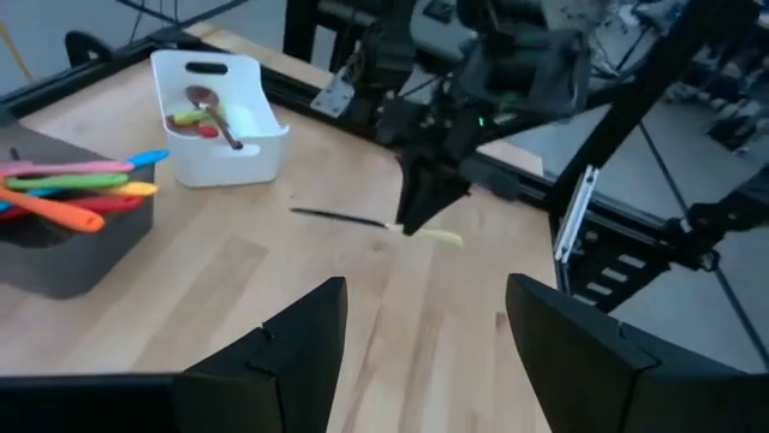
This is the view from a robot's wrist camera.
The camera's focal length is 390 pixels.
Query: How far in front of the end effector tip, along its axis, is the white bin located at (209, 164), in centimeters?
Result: 35.2 centimeters
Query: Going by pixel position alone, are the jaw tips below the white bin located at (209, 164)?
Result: Yes
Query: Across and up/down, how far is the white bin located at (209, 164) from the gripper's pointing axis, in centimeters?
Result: 22.0 centimeters to the left; 3.8 centimeters down
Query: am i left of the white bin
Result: No
